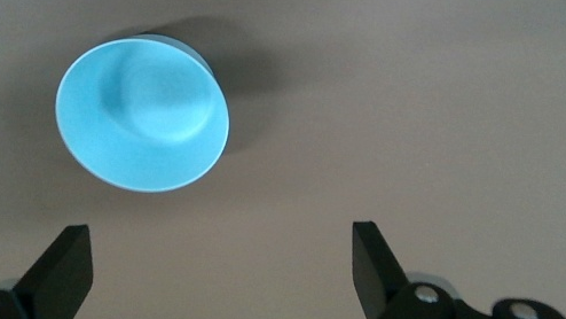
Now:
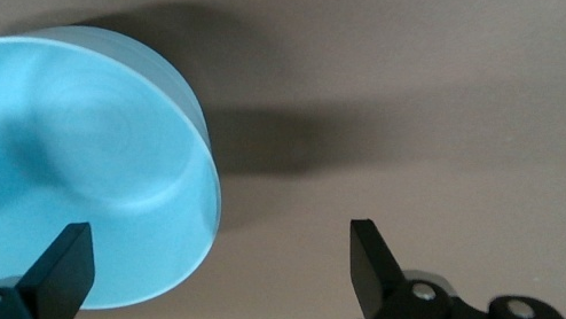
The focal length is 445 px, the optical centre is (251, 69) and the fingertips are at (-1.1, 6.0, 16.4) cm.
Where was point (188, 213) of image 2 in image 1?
[209, 139]
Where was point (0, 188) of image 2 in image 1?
[102, 131]
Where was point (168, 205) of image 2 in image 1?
[198, 135]
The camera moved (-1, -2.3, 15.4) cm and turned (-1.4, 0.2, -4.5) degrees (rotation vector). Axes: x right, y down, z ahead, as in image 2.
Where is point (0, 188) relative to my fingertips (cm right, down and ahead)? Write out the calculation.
In image 1: (102, 131)
Lens distortion: small
With the camera's turn undone = (102, 131) rotated by (1.4, -0.2, 4.5) degrees = (97, 108)
Shift in x = 97 − 0 = 97 px
Pixels from centre = 97 − 251 = -154 px
Depth = (focal length × move right − pixels from centre × move ahead) ÷ shift = (445 × (-1) − (-154) × 15.4) ÷ 97 = (-445 − (-2371.6)) ÷ 97 = 1926.6 ÷ 97 = 19.9 cm
Right of the camera ≈ -11.4 cm
Down from the camera ≈ 5.4 cm
From the fingertips = (right, down, depth) − fingertips = (-11.4, 5.4, 19.9) − (-1.1, 6.0, 16.4) = (-10.3, -0.6, 3.5) cm
Would the fingertips close on that exact spot? no
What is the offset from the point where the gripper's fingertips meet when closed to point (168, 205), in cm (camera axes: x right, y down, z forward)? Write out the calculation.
In image 1: (198, 135)
Lens distortion: small
With the camera's turn undone = (198, 135) rotated by (1.4, -0.2, 4.5) degrees = (192, 120)
Shift in y = 120 − 205 = -85 px
Pixels from centre = 120 − 69 = 51 px
Depth = (focal length × move down − pixels from centre × move ahead) ÷ shift = (445 × (-2.3) − 51 × 15.4) ÷ (-85) = (-1023.5 − 785.4) ÷ (-85) = -1808.9 ÷ (-85) = 21.3 cm
Right of the camera = (x − centre x) × depth ÷ focal length = (168 − 251) × 21.3 ÷ 445 = -4.0 cm
Down from the camera = (y − centre y) × depth ÷ focal length = (205 − 69) × 21.3 ÷ 445 = 6.5 cm
From the fingertips = (right, down, depth) − fingertips = (-4.0, 6.5, 21.3) − (-1.1, 6.0, 16.4) = (-2.9, 0.5, 4.9) cm
Would the fingertips close on that exact spot? no
